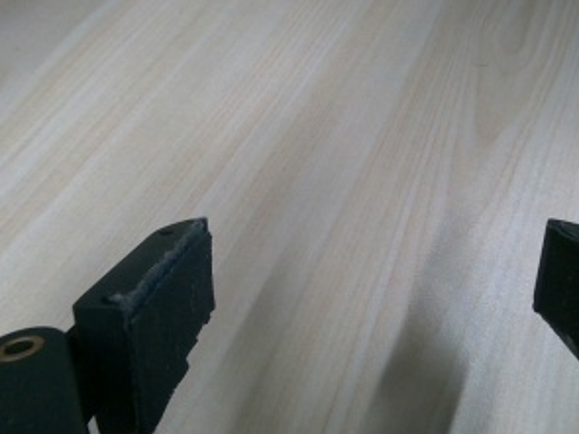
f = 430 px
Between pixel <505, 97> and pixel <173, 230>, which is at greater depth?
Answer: Of pixel <505, 97> and pixel <173, 230>, the one with the larger depth is pixel <505, 97>.
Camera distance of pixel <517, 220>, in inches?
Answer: The estimated depth of pixel <517, 220> from the camera is 5.4 inches.
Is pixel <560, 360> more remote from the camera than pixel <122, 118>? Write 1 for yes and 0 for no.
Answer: 0
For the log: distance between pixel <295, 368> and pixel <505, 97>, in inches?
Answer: Pixel <295, 368> and pixel <505, 97> are 5.2 inches apart.
